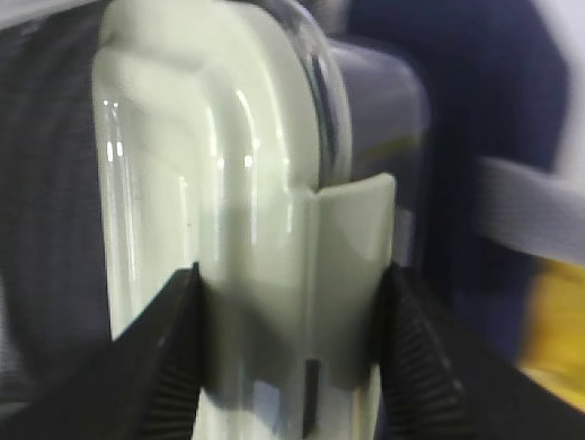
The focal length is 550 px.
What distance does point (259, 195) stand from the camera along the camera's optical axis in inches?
3.89

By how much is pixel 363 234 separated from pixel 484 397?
0.123ft

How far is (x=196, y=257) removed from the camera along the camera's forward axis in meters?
0.113

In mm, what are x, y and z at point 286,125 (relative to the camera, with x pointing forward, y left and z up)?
(94, 1, 16)

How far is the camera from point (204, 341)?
0.109m

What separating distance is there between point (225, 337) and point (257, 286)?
1.4 cm

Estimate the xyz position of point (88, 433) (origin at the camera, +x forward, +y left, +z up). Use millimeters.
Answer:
(64, 23, -24)

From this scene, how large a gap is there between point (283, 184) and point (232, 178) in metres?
0.010

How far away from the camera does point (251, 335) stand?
0.105m

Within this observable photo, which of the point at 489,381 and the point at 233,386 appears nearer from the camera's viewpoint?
the point at 489,381

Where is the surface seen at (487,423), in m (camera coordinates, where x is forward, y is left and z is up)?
(0.067, -0.023, -0.024)

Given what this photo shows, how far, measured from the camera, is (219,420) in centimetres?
11.5

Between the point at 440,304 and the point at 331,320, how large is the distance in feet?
0.065

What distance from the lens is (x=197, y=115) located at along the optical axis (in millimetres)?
102

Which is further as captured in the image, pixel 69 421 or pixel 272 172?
pixel 272 172

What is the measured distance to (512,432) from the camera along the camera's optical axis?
0.065 m

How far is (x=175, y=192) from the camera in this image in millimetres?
118

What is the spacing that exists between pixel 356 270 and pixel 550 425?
4.4 centimetres

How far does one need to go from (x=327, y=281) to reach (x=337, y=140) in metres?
0.026

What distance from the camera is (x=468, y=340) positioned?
0.288ft

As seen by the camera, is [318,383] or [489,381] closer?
[489,381]
